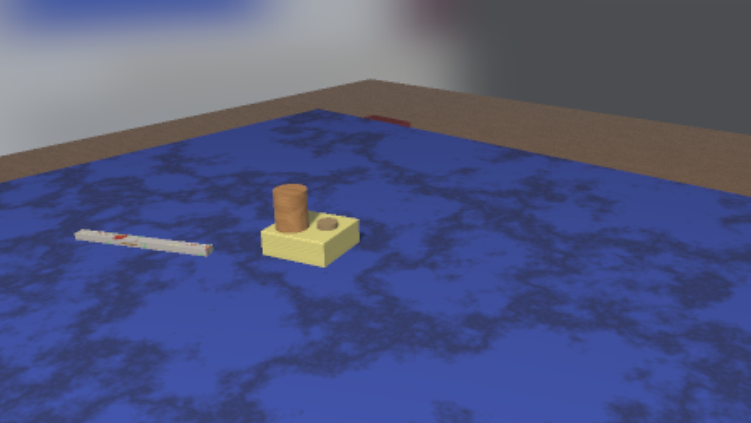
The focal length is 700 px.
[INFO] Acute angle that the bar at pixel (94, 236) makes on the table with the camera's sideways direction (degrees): 19
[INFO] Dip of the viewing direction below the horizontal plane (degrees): 21
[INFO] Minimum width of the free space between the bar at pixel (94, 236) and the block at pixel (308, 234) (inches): 2.4
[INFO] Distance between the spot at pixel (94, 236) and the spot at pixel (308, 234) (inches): 11.1
